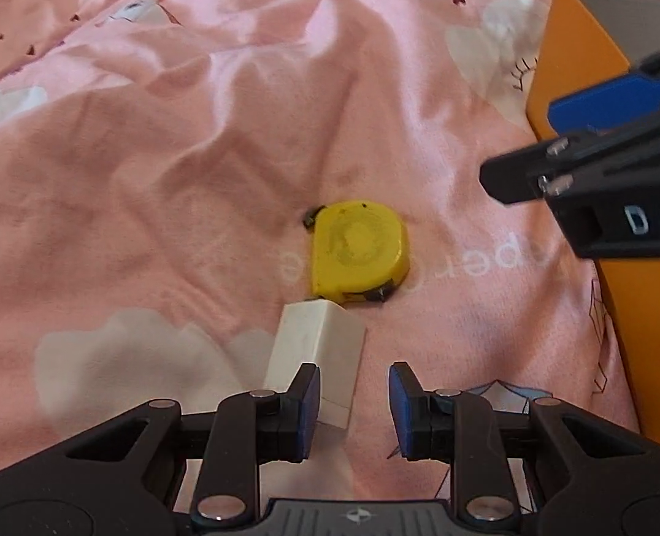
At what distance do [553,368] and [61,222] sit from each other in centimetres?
25.4

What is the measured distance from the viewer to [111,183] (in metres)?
0.222

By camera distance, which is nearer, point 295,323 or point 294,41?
point 295,323

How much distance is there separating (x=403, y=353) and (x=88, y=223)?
170mm

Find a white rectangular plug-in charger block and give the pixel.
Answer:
(316, 353)

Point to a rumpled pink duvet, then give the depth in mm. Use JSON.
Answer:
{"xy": [208, 59], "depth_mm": 266}

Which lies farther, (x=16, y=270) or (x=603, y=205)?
(x=16, y=270)

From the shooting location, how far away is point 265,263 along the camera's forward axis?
23.3cm

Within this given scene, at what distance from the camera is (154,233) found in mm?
220

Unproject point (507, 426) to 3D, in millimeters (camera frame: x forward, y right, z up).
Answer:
(92, 39, -36)

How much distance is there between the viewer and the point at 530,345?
215mm

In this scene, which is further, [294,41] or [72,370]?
[294,41]

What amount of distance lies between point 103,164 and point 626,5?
0.331 m

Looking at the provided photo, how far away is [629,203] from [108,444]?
113 mm

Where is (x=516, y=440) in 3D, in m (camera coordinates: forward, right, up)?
(0.091, 0.041, -0.039)

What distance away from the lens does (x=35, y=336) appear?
157mm

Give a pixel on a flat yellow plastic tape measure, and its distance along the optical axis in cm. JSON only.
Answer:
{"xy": [357, 249], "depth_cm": 23.5}

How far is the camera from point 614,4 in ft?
0.700

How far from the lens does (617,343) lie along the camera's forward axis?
0.215 meters

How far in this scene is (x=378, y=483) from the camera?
0.184 meters
